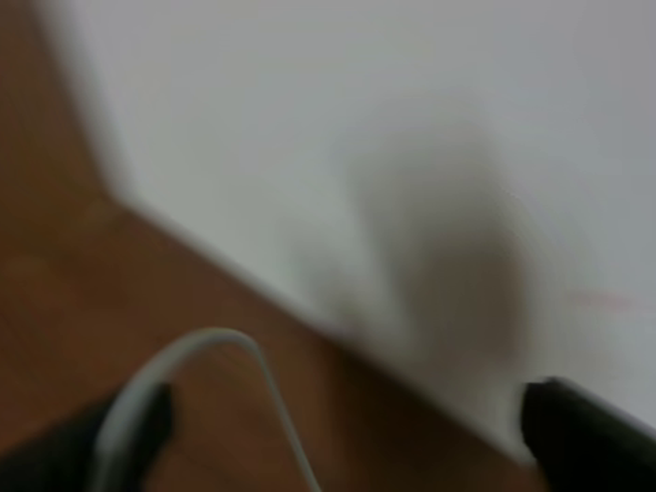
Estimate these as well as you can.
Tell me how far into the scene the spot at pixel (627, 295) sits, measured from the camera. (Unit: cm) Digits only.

18.4

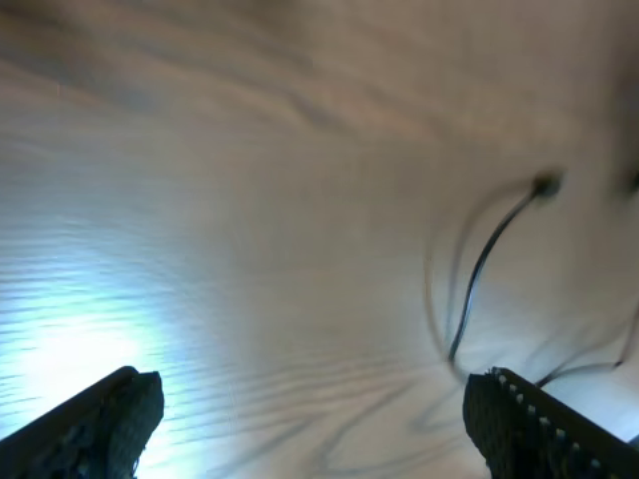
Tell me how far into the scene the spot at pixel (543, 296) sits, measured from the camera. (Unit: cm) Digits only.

40.2

